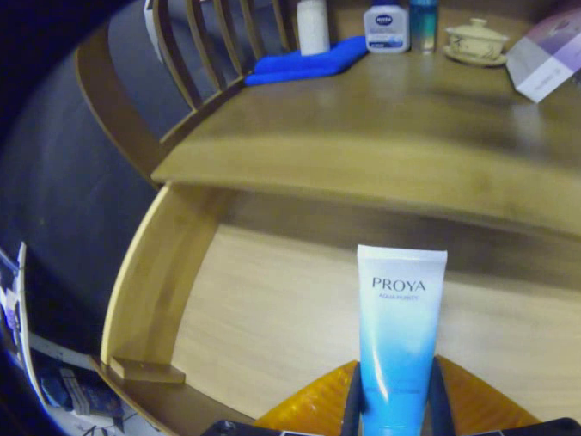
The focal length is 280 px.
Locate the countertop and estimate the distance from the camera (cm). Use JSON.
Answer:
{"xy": [436, 138], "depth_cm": 17.4}

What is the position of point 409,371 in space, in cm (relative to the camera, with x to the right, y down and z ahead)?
(4.9, 8.2, 10.1)

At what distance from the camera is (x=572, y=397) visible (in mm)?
89

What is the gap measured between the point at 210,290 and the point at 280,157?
0.20 meters

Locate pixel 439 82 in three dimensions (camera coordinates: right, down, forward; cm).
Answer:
(13.6, -17.5, 23.1)

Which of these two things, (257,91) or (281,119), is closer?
(281,119)

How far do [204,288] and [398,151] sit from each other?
0.890 feet

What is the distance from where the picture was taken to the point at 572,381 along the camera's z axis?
0.10m

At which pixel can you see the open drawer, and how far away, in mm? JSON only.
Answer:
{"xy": [255, 318], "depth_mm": 270}

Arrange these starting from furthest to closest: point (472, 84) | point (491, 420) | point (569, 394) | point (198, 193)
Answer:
point (198, 193) → point (472, 84) → point (569, 394) → point (491, 420)

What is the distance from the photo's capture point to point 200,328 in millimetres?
287

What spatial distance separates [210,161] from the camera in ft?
0.83

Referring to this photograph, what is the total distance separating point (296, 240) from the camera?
1.004 ft

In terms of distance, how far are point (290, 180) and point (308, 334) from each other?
0.16 m

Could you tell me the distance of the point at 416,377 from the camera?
0.10 meters

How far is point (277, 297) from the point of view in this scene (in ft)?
0.90

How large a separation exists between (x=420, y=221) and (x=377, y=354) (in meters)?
0.20

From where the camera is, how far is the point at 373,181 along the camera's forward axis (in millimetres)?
166
